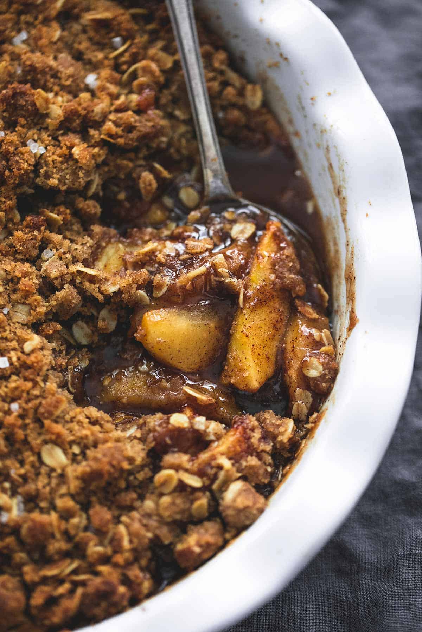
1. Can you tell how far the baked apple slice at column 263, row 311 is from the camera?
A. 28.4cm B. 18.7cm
A
